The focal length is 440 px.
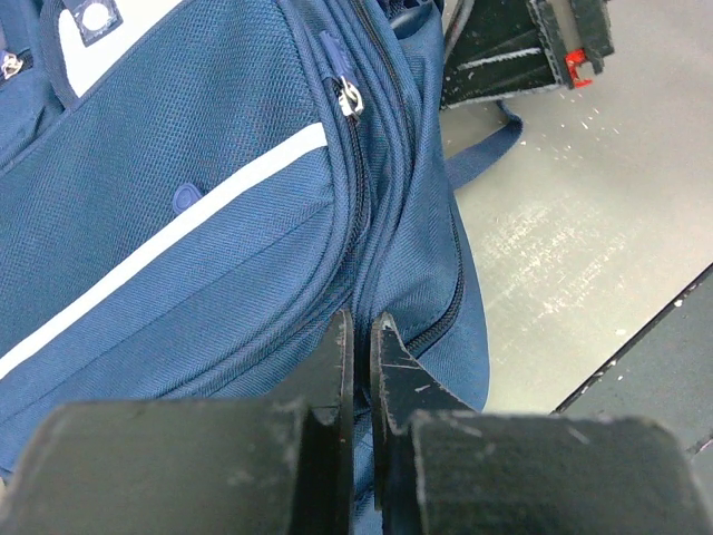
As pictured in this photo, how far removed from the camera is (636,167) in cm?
28.0

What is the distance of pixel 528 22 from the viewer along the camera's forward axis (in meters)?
0.210

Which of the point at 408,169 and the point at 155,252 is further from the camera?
the point at 155,252

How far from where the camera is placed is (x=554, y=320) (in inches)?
10.60

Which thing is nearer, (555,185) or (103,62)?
(103,62)

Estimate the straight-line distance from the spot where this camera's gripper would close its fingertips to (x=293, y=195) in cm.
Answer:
5.1

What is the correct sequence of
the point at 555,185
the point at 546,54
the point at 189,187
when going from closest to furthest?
the point at 189,187, the point at 546,54, the point at 555,185

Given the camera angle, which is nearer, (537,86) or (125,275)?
(125,275)

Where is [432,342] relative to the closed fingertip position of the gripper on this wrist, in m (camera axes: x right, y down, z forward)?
(0.025, 0.009, 0.013)

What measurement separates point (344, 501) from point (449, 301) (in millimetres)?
104

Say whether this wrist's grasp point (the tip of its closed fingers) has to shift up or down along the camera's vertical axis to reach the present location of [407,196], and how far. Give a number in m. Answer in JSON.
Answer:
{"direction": "up", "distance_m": 0.043}

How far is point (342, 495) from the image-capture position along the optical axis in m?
0.065

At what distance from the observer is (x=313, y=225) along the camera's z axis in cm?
14.9

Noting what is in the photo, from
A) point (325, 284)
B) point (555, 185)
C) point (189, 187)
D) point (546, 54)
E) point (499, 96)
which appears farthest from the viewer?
point (555, 185)

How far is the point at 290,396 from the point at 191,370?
9.2cm

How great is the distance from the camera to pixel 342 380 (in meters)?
0.090

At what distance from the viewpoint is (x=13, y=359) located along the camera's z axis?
0.643 ft

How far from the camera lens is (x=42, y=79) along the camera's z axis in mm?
231

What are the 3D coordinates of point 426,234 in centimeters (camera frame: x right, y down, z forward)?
(2.2, -1.2, 14.9)

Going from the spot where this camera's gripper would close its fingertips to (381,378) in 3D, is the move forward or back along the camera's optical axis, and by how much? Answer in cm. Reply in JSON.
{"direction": "back", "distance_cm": 5.8}

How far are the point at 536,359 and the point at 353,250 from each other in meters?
0.175

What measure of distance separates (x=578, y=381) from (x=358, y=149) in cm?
20.6

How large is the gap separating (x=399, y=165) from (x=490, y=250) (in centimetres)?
15.7

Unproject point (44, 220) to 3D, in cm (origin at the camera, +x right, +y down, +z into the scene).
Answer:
(-14.2, -2.1, 19.1)

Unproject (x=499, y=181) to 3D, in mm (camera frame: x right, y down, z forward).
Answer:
(92, -58, 291)

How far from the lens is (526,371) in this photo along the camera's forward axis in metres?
0.266

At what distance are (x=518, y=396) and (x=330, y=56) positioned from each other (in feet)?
0.714
